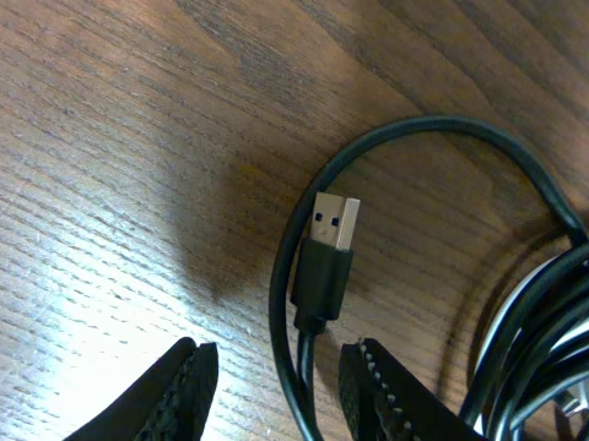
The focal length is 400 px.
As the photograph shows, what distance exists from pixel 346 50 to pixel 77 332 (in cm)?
10.7

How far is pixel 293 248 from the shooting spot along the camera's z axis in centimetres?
10.9

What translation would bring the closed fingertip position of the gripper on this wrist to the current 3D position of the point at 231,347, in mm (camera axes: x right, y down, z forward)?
(-14, 4, 22)

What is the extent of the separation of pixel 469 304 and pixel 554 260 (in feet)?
0.09

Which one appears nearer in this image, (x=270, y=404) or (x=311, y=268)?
(x=311, y=268)

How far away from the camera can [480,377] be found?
0.12m

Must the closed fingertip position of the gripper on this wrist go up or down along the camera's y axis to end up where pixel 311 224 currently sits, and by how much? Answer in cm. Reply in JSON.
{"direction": "up", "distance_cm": 3.3}

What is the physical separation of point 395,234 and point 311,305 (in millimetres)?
35

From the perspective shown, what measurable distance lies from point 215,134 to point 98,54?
1.34 inches

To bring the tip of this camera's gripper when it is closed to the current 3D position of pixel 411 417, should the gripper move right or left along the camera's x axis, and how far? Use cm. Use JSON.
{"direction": "right", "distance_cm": 2.3}

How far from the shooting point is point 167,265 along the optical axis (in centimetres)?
10.9

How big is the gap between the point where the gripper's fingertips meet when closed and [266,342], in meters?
0.02

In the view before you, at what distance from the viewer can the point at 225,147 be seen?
0.10m

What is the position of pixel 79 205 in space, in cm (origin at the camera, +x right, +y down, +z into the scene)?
(-5.7, -0.4, 10.3)

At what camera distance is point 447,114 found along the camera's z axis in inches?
4.33

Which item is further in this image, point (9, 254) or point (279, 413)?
point (279, 413)

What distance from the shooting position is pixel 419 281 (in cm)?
12.0

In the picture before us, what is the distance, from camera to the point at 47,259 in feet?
0.34

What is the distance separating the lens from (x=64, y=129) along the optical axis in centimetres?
9.8

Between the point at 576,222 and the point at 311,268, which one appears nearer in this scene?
the point at 311,268

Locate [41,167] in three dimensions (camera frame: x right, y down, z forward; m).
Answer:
(-0.065, -0.014, 0.100)

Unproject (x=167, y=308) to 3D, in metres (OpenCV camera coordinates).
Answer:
(-0.036, 0.025, 0.112)

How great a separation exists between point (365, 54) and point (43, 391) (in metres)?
0.13

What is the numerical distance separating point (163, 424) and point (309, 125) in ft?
0.25

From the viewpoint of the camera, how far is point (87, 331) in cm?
11.0
